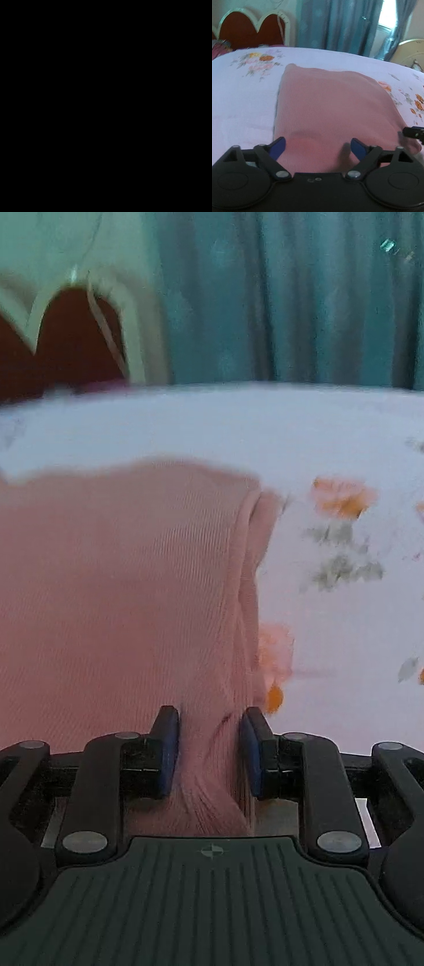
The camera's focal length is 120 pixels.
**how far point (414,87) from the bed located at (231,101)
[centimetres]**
66.7

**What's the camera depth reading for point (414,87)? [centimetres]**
41.5

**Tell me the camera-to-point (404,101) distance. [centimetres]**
32.0

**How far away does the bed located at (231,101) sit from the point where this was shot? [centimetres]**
24.0

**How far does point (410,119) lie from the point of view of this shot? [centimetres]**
25.9

